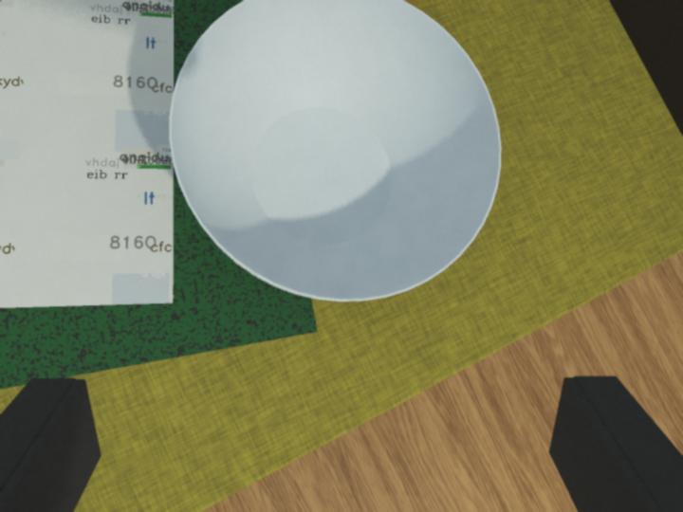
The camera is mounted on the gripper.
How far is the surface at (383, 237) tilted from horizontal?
approx. 44°
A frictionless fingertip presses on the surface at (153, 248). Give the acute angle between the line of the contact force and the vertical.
approx. 0°
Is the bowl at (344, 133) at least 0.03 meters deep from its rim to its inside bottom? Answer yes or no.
yes
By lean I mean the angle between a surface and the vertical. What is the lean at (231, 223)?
approx. 38°
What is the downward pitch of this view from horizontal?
approx. 75°
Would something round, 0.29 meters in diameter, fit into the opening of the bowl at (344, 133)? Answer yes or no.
no
